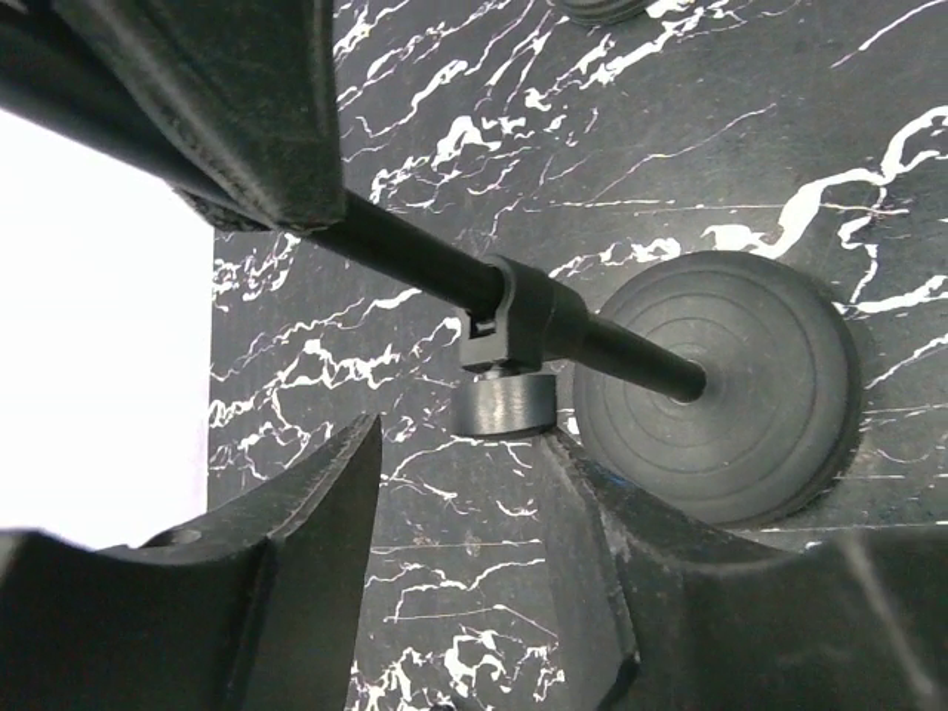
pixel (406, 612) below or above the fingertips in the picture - Below
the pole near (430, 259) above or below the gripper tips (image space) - Above
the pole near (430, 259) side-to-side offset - Left by 0.5 cm
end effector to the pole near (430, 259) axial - 0.7 cm
